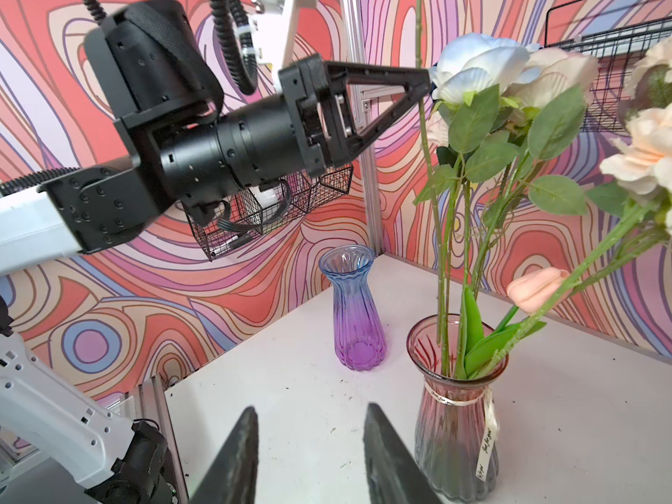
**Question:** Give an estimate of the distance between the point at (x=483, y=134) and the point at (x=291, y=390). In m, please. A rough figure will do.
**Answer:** Approximately 0.51 m

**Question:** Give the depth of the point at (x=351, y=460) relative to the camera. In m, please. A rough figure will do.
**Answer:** Approximately 0.46 m

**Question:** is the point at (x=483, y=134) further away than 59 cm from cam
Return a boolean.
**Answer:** False

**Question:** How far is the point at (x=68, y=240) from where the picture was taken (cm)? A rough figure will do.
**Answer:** Approximately 21 cm

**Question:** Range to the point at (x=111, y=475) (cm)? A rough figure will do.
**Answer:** Approximately 33 cm

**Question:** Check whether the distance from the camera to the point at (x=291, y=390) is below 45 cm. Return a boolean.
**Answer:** False

